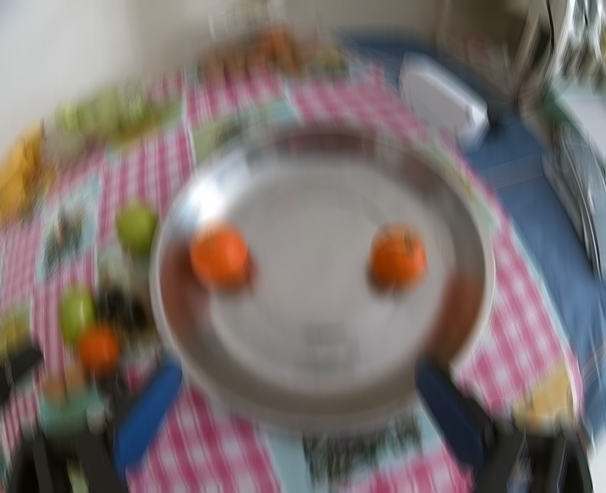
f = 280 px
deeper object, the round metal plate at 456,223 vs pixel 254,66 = pixel 254,66
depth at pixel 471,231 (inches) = 6.7
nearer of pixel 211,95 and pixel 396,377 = pixel 396,377
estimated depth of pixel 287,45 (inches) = 12.3
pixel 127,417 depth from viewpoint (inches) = 2.3
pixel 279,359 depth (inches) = 6.5
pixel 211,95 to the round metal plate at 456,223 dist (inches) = 12.9
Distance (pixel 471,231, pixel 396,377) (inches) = 4.5
